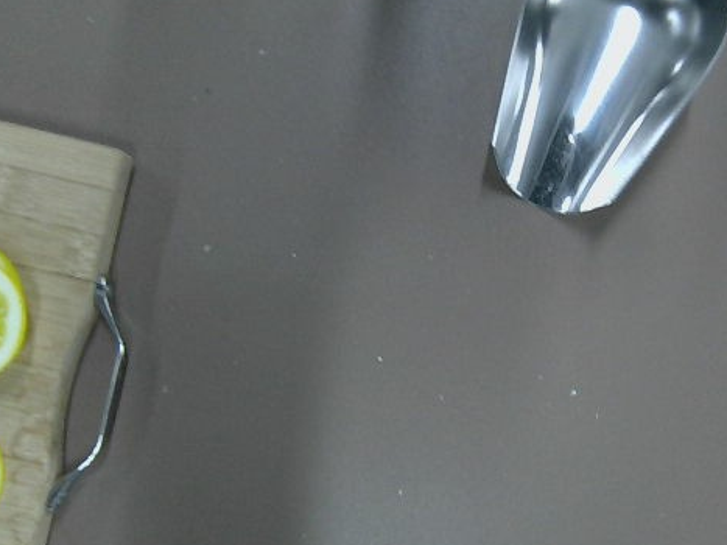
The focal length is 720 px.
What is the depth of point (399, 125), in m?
0.372
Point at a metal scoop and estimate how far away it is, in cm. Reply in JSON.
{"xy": [618, 42], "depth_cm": 35.3}
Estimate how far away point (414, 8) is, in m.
0.373
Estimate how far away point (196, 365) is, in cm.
36.5
